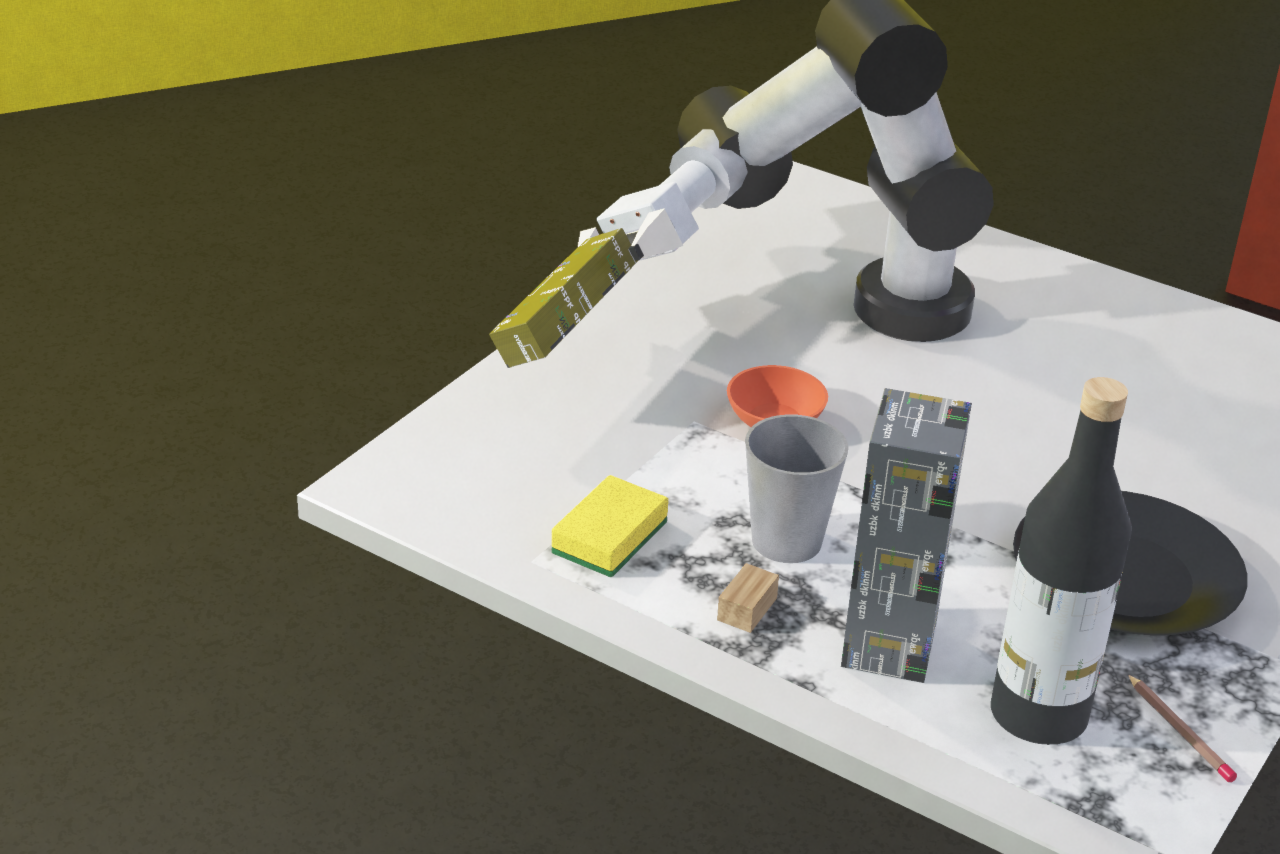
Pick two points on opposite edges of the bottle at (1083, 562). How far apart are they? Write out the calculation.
True size ≈ 7.4 cm
Opposite edges: (1019, 550), (1122, 570)
Size in the image = √((1122 - 1019)² + (570 - 550)²) = 105 px
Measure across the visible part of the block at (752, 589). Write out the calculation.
True size ≈ 5.5 cm
Opposite edges: (728, 623), (767, 571)
Size in the image = √((767 - 728)² + (623 - 571)²) = 65 px
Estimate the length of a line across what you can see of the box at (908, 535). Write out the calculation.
True size ≈ 6.8 cm
Opposite edges: (858, 528), (949, 542)
Size in the image = √((949 - 858)² + (542 - 528)²) = 92 px
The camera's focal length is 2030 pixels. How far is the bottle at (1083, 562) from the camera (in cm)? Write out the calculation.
Distance = focal length · true size / size in the image = 2030 · 7.4 / 105 = 143.1 cm
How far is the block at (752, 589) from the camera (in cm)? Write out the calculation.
Distance = focal length · true size / size in the image = 2030 · 5.5 / 65 = 171.8 cm
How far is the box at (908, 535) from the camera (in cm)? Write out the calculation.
Distance = focal length · true size / size in the image = 2030 · 6.8 / 92 = 150.0 cm
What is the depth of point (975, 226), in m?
1.947
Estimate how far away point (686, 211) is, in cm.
194.0
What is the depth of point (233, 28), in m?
4.353
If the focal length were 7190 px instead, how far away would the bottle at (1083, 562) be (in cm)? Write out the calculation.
Distance = focal length · true size / size in the image = 7190 · 7.4 / 105 = 506.7 cm
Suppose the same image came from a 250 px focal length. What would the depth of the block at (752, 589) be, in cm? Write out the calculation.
Distance = focal length · true size / size in the image = 250 · 5.5 / 65 = 21.2 cm
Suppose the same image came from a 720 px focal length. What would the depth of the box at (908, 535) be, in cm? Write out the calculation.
Distance = focal length · true size / size in the image = 720 · 6.8 / 92 = 53.2 cm
